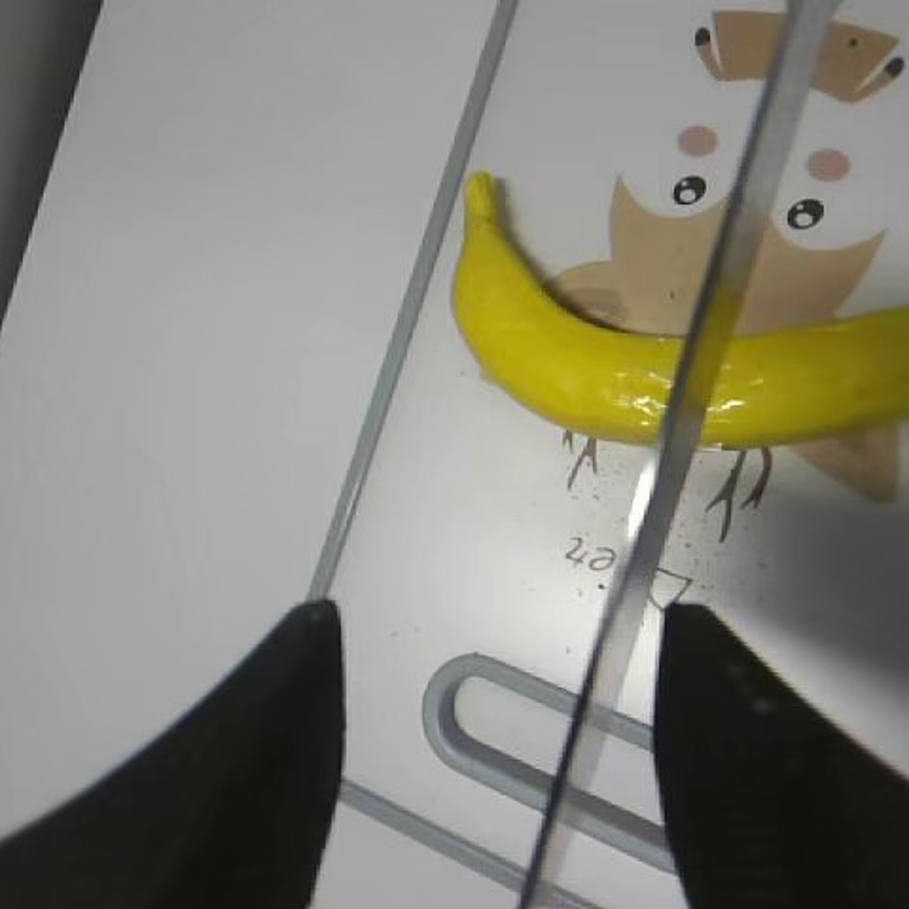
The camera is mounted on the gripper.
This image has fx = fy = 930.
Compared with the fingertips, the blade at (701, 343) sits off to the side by 6.2 centimeters to the right.
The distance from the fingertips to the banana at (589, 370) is 17.5 centimeters.
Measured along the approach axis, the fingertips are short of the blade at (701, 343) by 16.4 centimeters.
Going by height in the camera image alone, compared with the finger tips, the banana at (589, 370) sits higher.
